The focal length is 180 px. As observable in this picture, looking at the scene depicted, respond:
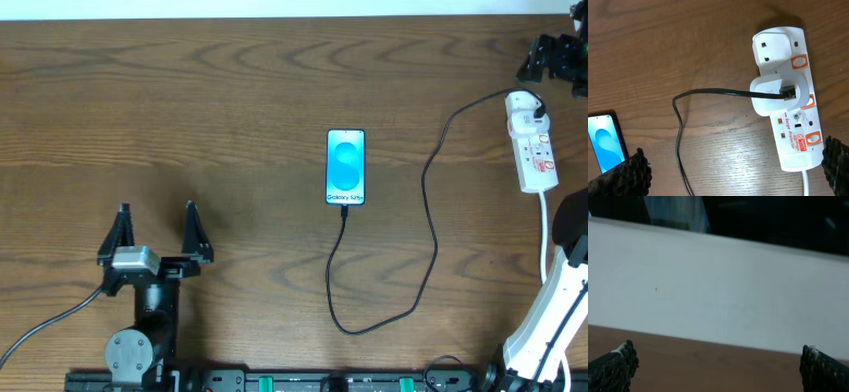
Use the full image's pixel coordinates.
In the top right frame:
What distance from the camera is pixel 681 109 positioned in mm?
313

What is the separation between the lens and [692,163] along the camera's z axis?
1.085 feet

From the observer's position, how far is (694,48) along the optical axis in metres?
0.283

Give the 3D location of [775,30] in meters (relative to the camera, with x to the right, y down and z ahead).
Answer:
(0.073, -0.086, 0.219)

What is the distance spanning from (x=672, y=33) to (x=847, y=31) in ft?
0.836

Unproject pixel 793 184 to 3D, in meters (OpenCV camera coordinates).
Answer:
(0.125, 0.145, 0.286)

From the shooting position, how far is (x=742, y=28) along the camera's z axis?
25.6 centimetres

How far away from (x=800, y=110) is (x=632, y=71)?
0.938ft

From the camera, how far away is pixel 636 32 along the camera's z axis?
304 mm

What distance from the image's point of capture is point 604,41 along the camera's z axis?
32.6cm

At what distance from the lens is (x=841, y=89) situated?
0.237 metres

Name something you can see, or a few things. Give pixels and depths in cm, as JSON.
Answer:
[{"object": "socket", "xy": [788, 103], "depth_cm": 20.3}]

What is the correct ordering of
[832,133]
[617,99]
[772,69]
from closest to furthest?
[772,69] < [832,133] < [617,99]

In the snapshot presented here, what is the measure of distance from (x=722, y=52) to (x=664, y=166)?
0.244 meters

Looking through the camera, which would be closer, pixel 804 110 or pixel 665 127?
pixel 804 110

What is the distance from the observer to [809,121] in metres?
0.234

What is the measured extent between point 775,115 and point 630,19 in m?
0.282
